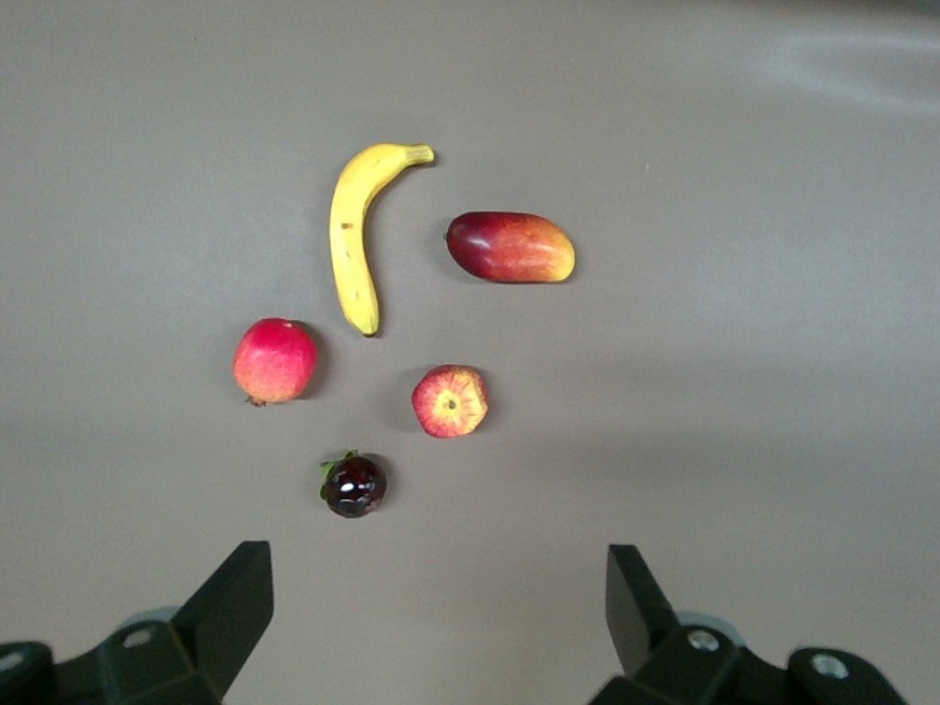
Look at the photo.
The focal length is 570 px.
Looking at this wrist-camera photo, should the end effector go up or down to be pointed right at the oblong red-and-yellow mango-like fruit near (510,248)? Up
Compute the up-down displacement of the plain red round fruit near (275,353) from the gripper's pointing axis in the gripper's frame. 36 mm up
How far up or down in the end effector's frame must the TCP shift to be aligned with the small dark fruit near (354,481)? 89 mm down
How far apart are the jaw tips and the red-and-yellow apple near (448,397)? Around 361 mm
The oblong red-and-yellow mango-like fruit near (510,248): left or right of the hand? Right
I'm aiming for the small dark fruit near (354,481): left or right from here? Left
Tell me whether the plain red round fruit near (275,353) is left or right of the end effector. Left
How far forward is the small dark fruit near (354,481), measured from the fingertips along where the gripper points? Around 378 mm
